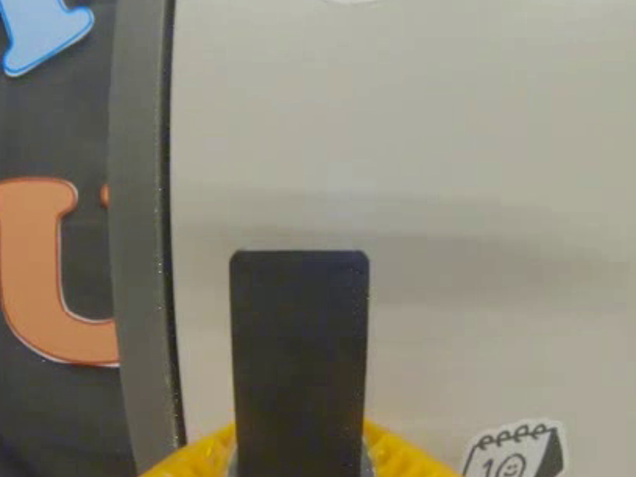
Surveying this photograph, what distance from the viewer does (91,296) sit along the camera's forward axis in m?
0.69

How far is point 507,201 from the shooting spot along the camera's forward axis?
15.9 centimetres

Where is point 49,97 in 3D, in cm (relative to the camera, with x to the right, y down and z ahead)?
(-42.3, -25.6, 68.4)

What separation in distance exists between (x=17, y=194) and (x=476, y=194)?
74.1 cm

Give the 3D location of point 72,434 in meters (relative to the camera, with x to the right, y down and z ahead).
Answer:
(-0.388, 0.363, 0.677)

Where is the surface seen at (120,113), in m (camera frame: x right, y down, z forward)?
(-0.061, -0.045, 0.143)

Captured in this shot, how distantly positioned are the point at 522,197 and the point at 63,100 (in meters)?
0.74

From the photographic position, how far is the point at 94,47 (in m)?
0.69

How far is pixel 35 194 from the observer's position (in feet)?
2.25

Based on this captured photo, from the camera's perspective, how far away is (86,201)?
68.9cm

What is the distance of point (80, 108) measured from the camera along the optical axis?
0.69 meters

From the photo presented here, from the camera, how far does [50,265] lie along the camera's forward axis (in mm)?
686

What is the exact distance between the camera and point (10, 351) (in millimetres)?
682

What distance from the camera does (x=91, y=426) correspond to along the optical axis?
0.68 metres
